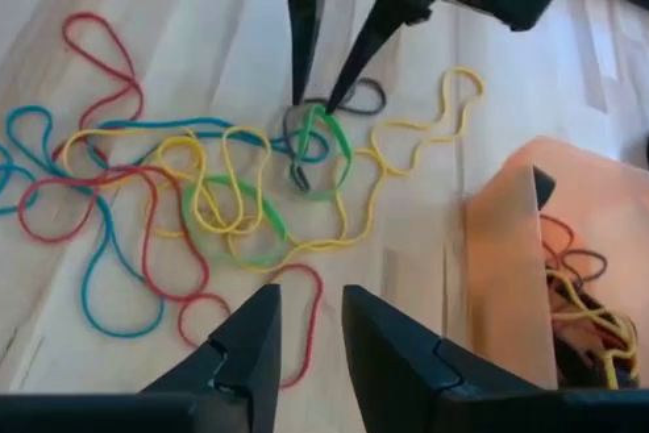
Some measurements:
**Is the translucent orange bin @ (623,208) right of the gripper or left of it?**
right

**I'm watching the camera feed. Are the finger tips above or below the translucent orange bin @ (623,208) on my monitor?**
below

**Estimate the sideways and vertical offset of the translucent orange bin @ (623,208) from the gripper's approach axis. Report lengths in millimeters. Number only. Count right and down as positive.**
(229, 32)

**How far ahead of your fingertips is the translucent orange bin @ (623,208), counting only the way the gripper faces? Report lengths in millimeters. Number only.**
189

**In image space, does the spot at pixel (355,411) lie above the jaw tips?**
no

